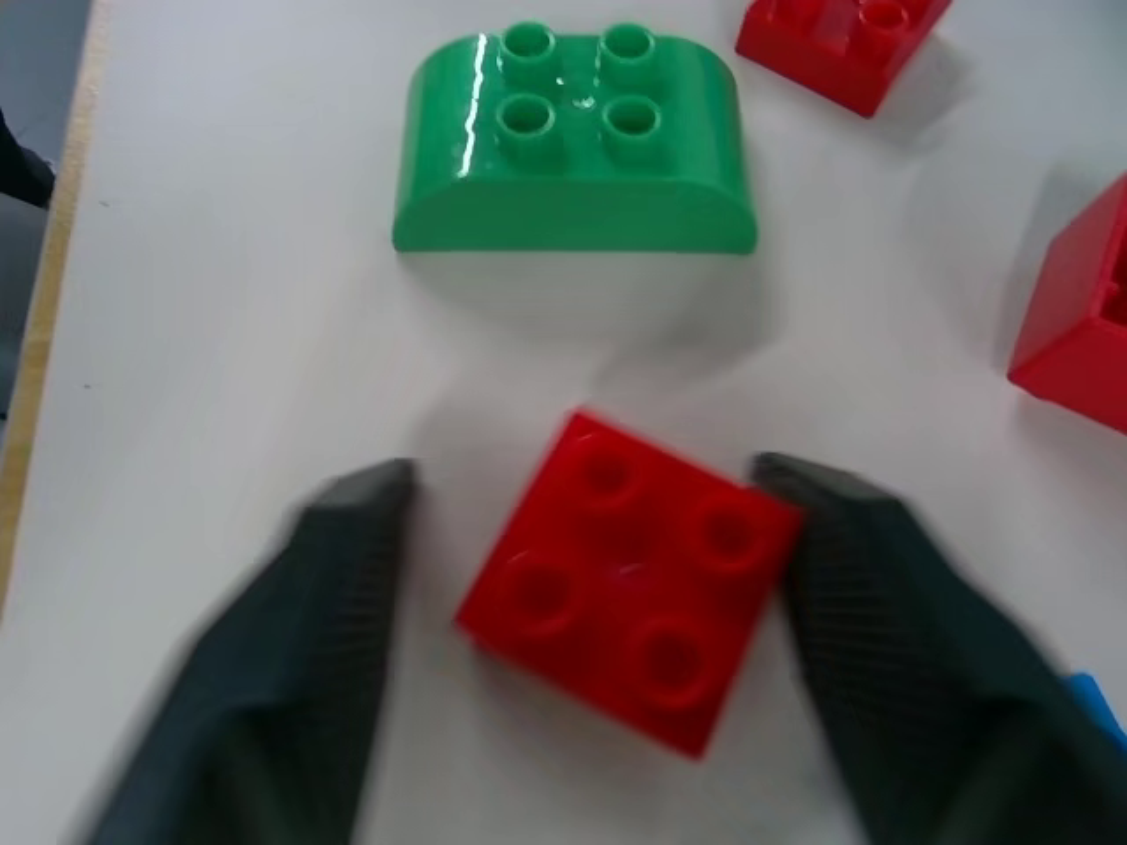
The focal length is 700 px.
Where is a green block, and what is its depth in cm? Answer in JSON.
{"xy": [550, 141], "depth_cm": 9.9}
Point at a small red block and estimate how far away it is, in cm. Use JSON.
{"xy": [1069, 352], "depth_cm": 9.7}
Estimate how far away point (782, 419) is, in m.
0.11
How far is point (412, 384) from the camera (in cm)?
10.8
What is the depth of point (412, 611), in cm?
9.4
